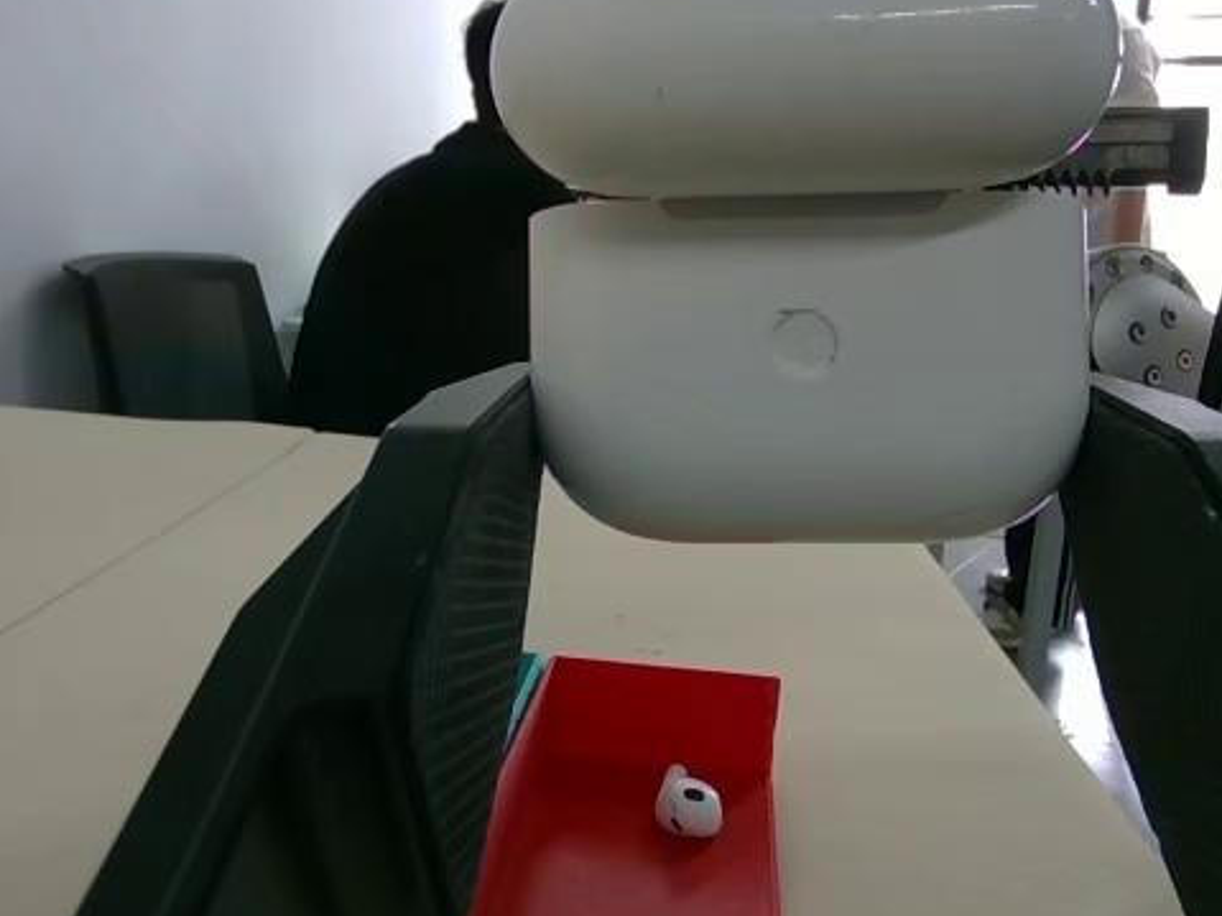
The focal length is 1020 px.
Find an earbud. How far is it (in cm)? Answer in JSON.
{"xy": [690, 805], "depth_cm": 30.0}
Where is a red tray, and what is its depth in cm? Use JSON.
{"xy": [582, 866], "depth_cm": 28.7}
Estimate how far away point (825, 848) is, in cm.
32.5
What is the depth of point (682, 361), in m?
0.089
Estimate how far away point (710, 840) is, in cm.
30.2
